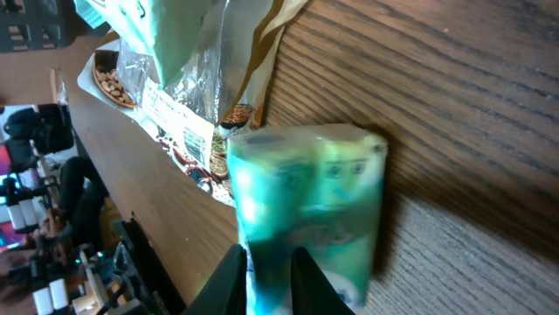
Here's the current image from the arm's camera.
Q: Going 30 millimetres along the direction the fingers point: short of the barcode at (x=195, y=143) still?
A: Yes.
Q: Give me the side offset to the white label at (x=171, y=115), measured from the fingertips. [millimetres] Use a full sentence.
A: The side offset from the fingertips to the white label at (x=171, y=115) works out to 55 millimetres left.
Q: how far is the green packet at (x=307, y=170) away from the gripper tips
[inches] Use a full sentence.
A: Measured from the fingertips, the green packet at (x=307, y=170) is 1.3 inches away.
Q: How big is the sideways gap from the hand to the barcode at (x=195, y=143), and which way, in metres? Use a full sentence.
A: The side offset from the fingertips to the barcode at (x=195, y=143) works out to 0.043 metres left.
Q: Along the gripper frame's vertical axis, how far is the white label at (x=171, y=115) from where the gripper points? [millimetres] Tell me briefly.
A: Shift 30 millimetres up.
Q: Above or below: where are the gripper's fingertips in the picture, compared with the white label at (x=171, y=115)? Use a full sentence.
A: The gripper's fingertips appear below the white label at (x=171, y=115) in the picture.
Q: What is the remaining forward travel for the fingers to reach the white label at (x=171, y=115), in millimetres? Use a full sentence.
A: Moving straight along its axis, the tool tip reaches the level of the white label at (x=171, y=115) after 69 millimetres.
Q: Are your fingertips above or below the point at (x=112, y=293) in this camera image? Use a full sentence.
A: The fingertips appear above the point at (x=112, y=293) in the camera image.
